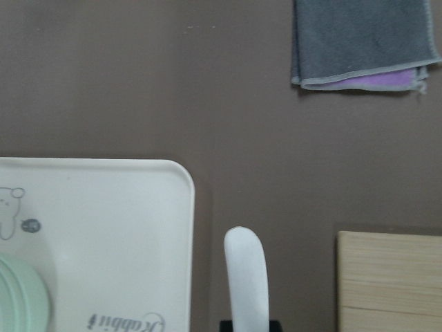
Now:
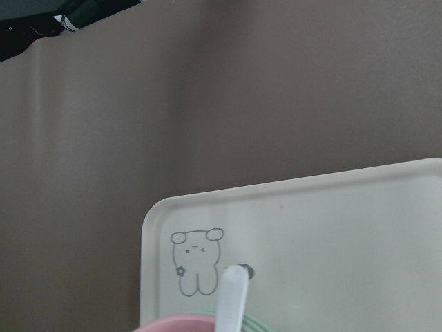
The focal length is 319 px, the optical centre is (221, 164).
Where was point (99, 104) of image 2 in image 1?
out of view
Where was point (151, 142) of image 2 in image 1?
out of view
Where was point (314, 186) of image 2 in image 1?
[94, 166]
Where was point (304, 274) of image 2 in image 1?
[73, 232]
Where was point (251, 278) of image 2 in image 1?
[37, 231]
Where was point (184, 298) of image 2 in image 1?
out of view
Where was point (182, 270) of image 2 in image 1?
out of view
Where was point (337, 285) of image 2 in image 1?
[92, 242]
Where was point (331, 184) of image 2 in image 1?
[105, 166]
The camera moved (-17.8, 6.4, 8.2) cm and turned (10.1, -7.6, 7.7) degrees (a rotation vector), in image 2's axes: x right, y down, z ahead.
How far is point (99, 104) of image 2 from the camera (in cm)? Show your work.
In image 1: out of view, so can't triangulate
Depth by eye: about 43.2 cm
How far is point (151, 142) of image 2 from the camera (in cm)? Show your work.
In image 1: out of view, so can't triangulate
Depth by eye: about 38.2 cm
